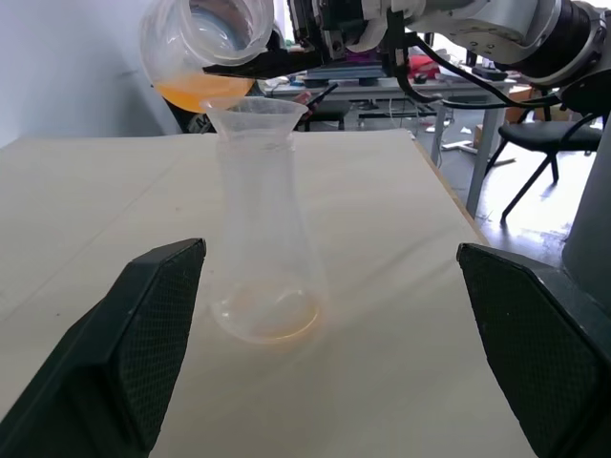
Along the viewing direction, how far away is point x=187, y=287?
Seen from the camera, point x=187, y=287 lies at a depth of 3.4 in.
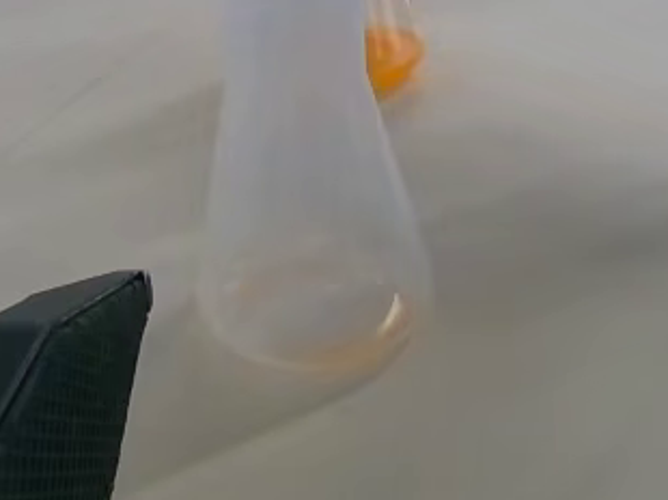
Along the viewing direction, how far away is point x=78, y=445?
Seen from the camera, point x=78, y=445 lies at a depth of 3.0 in.
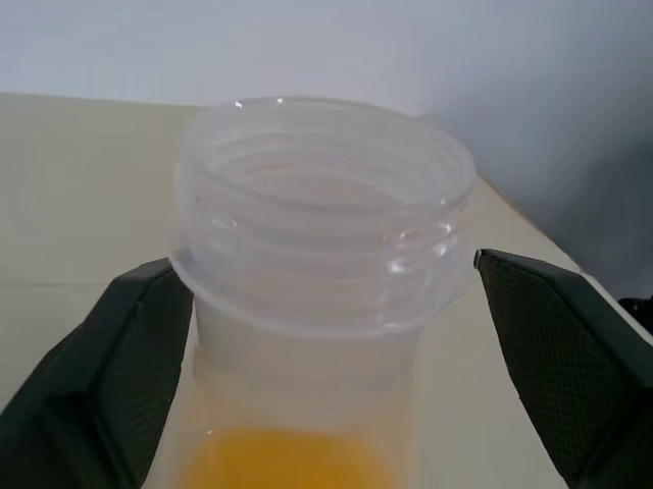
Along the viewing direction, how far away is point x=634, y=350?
Seen from the camera, point x=634, y=350 lies at a depth of 2.3 in.
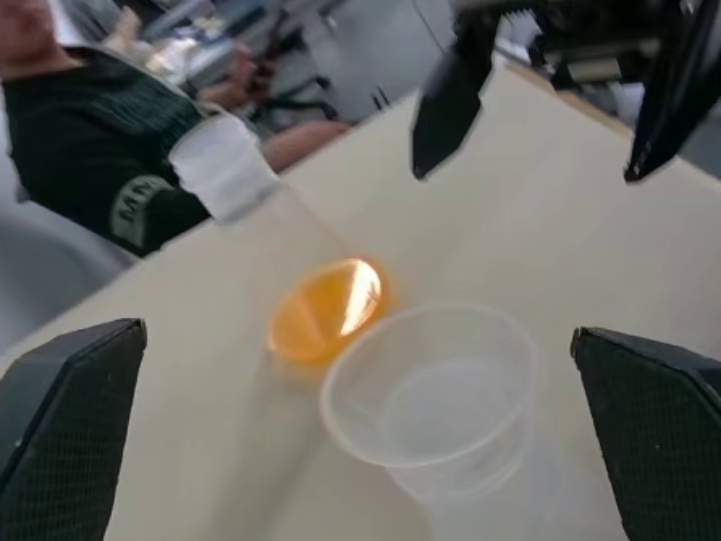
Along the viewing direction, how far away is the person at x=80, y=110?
Seen from the camera, the person at x=80, y=110 lies at a depth of 37.5 in.
